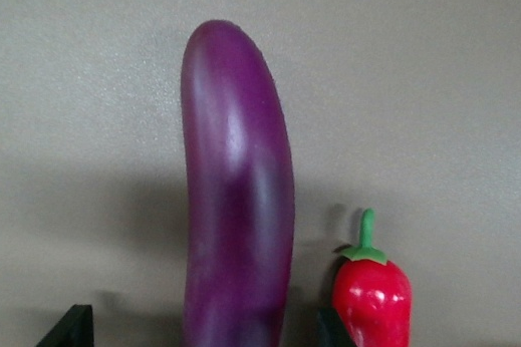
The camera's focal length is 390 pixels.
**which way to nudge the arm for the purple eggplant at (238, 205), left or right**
Right.

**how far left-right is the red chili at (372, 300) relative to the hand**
Right 6.9 centimeters.

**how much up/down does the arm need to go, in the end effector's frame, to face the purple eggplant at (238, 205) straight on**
Up 5.2 centimeters.

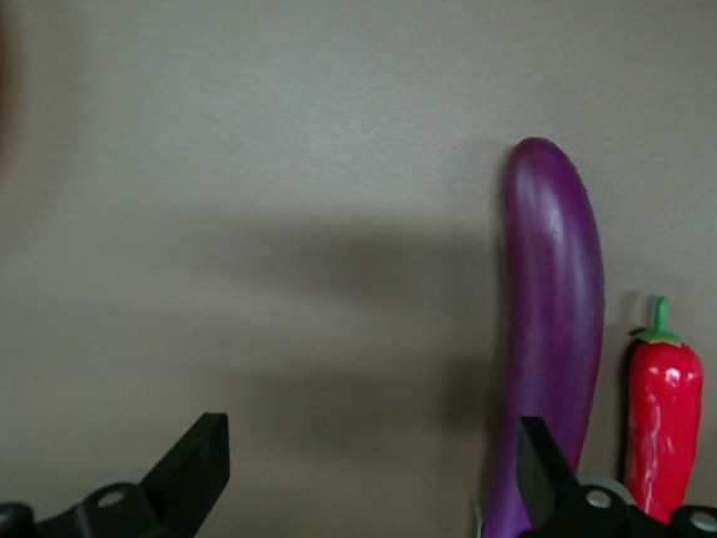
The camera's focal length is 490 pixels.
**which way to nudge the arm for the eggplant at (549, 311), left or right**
Right.

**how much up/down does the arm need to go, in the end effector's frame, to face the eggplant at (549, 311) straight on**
Up 2.9 centimeters.

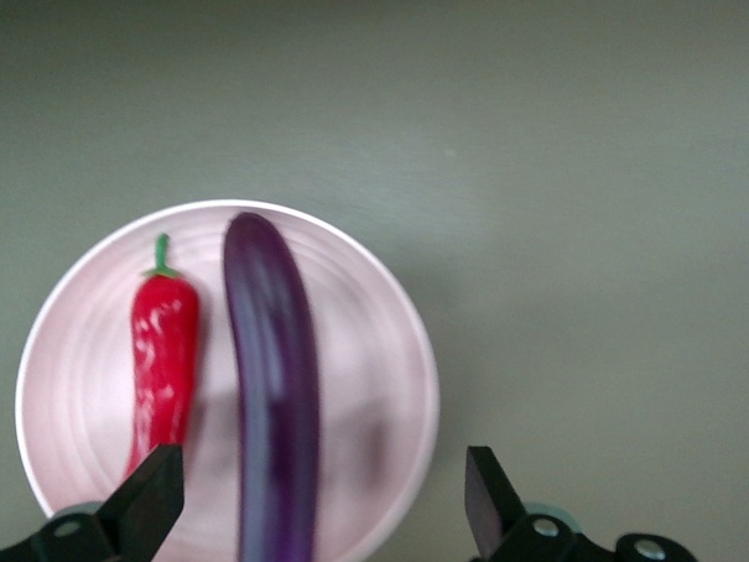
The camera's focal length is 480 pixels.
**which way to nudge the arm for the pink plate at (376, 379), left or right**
Right.

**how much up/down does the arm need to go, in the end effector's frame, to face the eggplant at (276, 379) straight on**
Up 1.4 centimeters.

